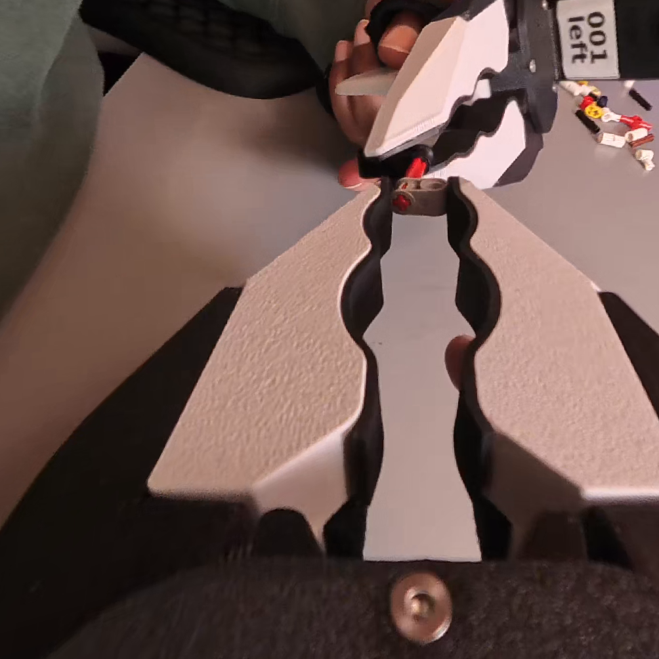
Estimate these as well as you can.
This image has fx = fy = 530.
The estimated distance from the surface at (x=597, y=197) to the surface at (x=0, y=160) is 29.4 cm.
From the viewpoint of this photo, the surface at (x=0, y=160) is 20.7 cm away.
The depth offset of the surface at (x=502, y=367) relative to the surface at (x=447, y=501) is -11.5 cm.
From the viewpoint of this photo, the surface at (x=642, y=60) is 20.3 cm away.
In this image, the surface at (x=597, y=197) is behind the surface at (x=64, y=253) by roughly 6.1 cm.
